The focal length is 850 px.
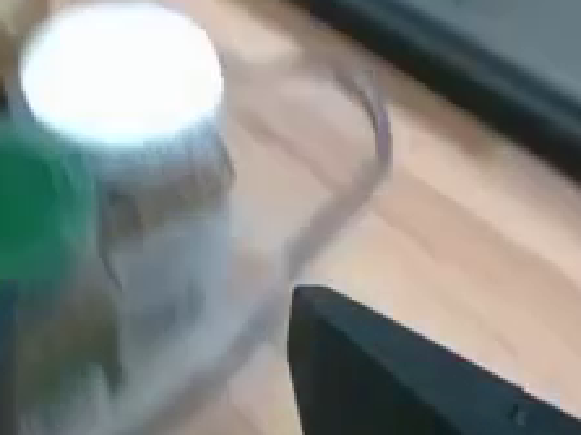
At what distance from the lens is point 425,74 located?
1.164ft

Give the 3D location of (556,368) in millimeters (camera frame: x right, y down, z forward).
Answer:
(78, 45, 285)

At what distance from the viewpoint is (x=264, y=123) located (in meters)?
0.334

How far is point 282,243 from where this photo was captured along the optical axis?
0.981 ft

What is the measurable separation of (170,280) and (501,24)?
1.733 metres

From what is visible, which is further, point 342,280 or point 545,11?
point 545,11

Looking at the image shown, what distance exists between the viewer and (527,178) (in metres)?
0.335

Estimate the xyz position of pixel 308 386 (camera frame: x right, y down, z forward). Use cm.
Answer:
(0.2, 1.9, 10.2)

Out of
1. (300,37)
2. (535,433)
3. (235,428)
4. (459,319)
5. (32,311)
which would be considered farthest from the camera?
(300,37)

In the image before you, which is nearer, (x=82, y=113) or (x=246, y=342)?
(x=82, y=113)

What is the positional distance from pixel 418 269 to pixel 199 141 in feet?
0.454

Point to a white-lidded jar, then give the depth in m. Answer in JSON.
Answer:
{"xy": [121, 79], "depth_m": 0.180}

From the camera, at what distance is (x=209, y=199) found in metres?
0.198

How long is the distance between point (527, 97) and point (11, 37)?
0.686 ft

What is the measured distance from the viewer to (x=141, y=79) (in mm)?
182

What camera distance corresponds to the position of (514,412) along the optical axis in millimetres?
76

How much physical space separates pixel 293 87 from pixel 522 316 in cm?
12.3

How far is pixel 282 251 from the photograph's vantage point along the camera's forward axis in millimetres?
297
